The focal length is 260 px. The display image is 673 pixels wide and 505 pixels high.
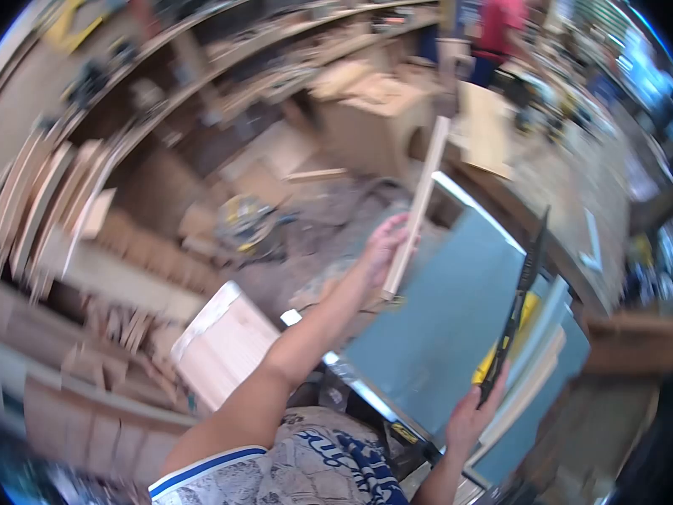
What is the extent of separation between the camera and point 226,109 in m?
1.090

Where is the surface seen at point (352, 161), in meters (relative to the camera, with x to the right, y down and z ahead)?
(0.107, -0.605, 1.636)

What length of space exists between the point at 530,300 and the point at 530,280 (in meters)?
0.312

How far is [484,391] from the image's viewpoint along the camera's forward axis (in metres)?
0.307

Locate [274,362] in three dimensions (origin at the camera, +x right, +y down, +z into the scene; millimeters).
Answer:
(-96, 170, 369)

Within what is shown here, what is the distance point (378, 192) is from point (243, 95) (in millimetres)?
1109

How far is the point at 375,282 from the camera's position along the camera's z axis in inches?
18.05

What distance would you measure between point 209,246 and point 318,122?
3.440ft

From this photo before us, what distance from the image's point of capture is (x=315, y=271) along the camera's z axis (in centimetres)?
164.7

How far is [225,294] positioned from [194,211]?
0.527 m

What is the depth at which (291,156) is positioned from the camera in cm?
177.1

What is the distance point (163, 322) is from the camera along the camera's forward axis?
125.0 cm

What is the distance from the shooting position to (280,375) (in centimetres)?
36.2

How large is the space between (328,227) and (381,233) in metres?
1.231

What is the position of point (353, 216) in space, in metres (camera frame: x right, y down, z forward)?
(0.111, -0.239, 1.705)

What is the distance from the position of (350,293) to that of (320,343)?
3.79 inches

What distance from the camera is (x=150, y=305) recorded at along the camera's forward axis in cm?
108.5

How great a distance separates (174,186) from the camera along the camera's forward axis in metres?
1.101
